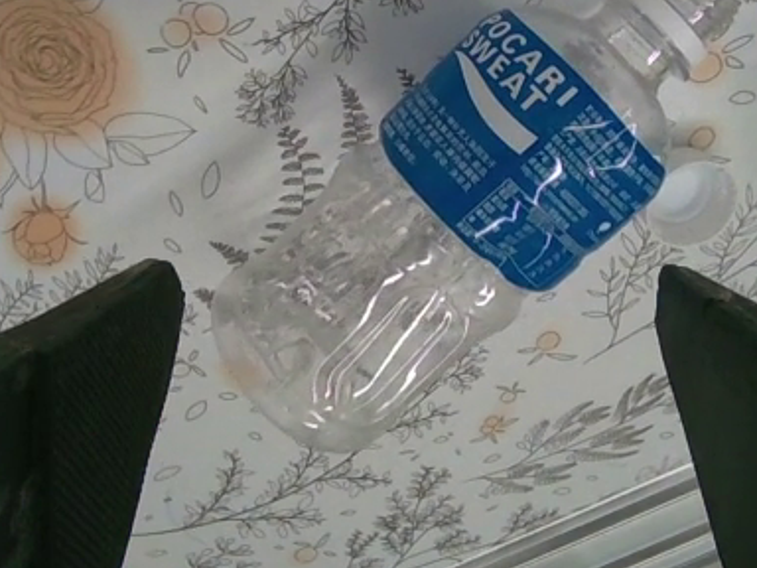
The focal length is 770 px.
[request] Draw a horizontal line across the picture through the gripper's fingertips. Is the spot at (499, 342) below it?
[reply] yes
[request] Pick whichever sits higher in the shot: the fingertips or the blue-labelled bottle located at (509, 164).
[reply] the blue-labelled bottle located at (509, 164)
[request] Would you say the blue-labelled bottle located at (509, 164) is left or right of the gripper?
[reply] right
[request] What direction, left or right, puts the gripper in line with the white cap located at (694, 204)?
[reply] right
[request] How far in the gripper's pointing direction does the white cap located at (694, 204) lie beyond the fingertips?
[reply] 0.075 metres
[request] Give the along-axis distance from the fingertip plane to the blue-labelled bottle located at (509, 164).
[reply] 0.036 metres
